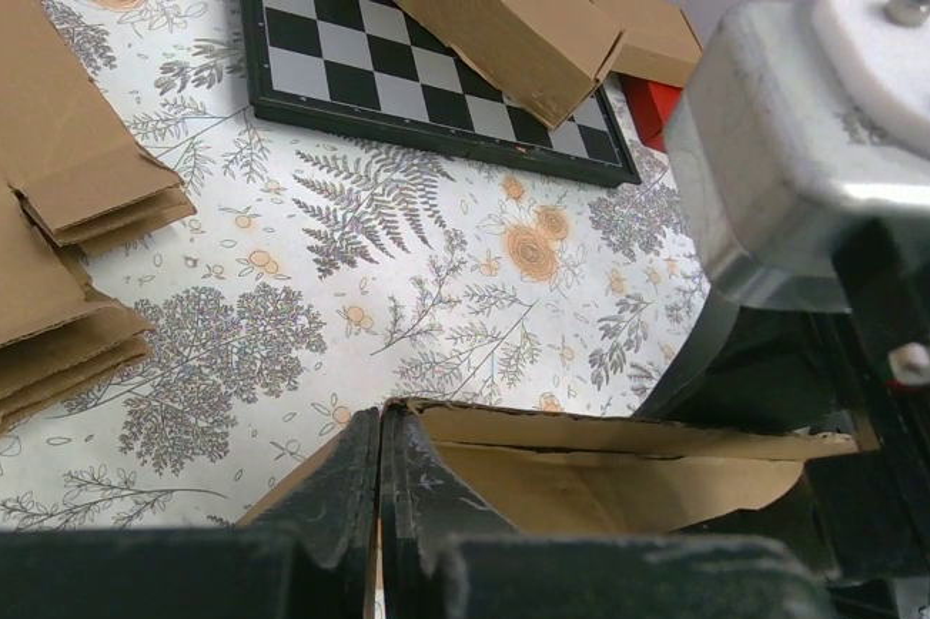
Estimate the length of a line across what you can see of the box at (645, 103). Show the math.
True size ≈ 5.0 cm
Edge pixels: (637, 133), (652, 81)
Size in the image = √((652 − 637)² + (133 − 81)²) = 54 px
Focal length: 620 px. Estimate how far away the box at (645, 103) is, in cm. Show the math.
Distance = focal length × true size / size in the image = 620 × 5.0 / 54 = 57.4 cm
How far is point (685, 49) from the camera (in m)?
0.565
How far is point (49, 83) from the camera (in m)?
0.286
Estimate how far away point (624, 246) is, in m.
0.483
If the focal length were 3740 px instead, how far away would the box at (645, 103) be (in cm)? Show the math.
Distance = focal length × true size / size in the image = 3740 × 5.0 / 54 = 346.3 cm
